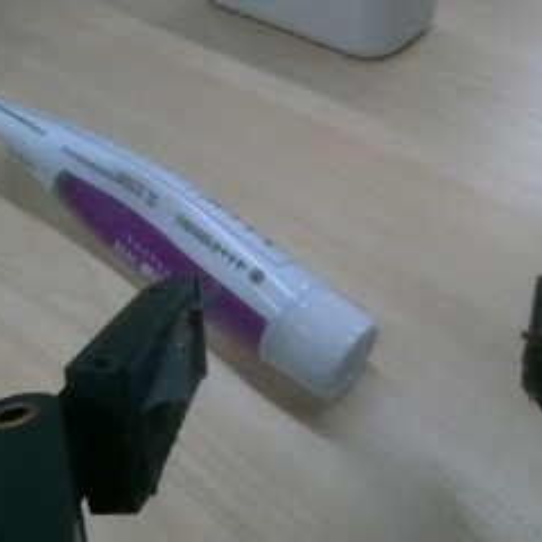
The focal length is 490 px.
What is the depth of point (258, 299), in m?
0.138
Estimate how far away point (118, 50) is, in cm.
27.6
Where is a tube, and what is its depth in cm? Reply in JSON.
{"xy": [163, 224], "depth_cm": 15.9}
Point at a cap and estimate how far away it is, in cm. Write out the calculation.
Location: (326, 335)
Edge pixels: (298, 380), (349, 302)
Span in pixels = sqrt((349 - 298)^2 + (380 - 302)^2) = 93 px
True span: about 2.6 cm
Distance from the camera = focal length * true span / span in pixels = 490 * 2.6 / 93 = 13.7 cm
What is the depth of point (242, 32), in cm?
28.4
